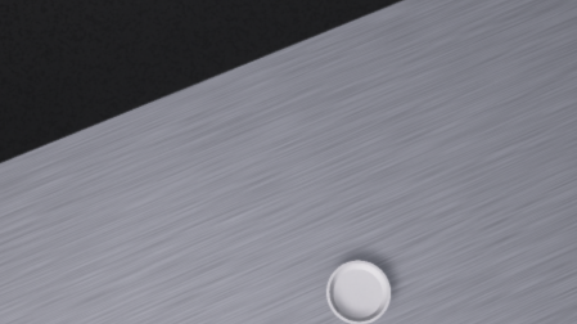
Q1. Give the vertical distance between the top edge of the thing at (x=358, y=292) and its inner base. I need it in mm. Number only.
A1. 8

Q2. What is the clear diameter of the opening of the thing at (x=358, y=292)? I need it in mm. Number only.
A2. 53

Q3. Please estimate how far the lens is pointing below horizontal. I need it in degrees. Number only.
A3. 72

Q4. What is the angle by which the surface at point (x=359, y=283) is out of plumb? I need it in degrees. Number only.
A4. 90

